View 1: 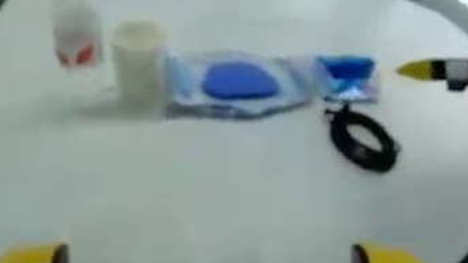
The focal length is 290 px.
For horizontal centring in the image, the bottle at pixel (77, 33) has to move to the right.
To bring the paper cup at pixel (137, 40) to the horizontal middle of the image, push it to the right.
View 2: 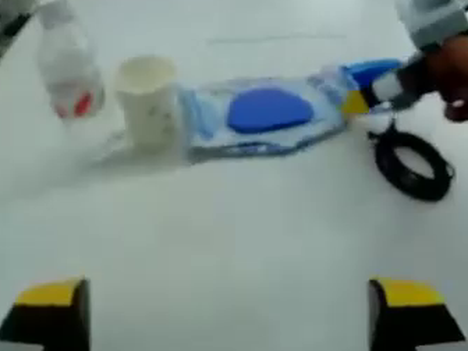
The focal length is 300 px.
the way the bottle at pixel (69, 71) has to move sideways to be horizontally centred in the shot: right.
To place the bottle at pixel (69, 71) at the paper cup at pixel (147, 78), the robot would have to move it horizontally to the right in the image.
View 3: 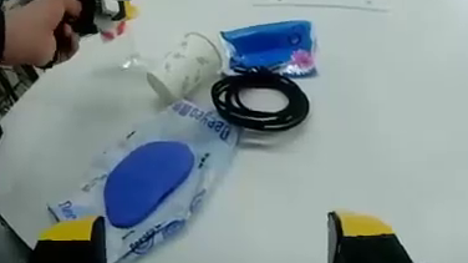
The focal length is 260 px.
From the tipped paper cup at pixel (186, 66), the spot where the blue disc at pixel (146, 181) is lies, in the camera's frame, 34 millimetres left, 124 millimetres down and 67 millimetres back.
